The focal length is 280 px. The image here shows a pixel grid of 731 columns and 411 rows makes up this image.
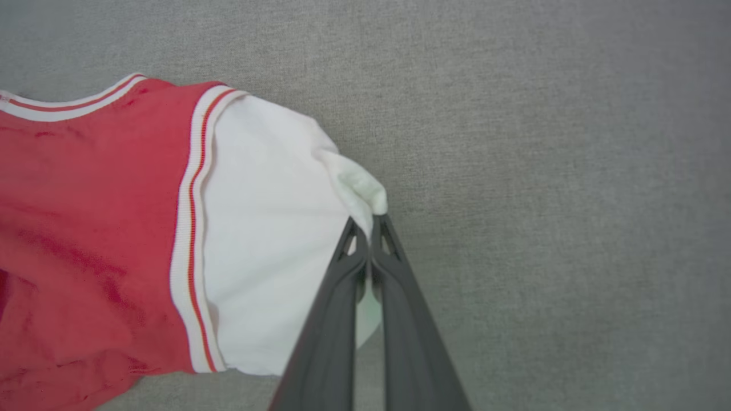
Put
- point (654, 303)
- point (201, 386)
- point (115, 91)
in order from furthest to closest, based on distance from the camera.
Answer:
point (115, 91), point (201, 386), point (654, 303)

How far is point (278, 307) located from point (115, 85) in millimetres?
199

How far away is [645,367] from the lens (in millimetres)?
130

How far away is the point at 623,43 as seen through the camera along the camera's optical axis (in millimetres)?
160

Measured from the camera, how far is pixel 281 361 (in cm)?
13.4

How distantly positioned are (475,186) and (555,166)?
4.4 cm

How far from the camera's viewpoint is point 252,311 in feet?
0.450

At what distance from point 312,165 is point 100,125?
16.1 centimetres

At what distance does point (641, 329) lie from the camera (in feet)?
0.437

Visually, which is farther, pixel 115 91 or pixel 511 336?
pixel 115 91

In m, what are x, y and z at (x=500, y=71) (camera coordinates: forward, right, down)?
(0.162, 0.080, -0.077)

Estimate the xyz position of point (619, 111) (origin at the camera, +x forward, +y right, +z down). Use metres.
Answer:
(0.151, 0.144, -0.051)

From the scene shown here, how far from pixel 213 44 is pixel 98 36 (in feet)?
0.373

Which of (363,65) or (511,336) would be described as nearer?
(511,336)

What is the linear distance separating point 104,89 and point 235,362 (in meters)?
0.214

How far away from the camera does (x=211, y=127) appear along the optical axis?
14.8 cm

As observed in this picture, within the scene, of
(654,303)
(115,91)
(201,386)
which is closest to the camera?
(654,303)

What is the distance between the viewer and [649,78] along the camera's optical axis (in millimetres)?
154

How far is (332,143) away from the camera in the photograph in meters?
0.135

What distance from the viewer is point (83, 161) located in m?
0.174

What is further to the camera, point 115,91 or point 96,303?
point 115,91

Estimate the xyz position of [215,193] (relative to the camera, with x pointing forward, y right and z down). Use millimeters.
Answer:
(146, -78, -5)

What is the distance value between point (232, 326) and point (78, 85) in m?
0.224
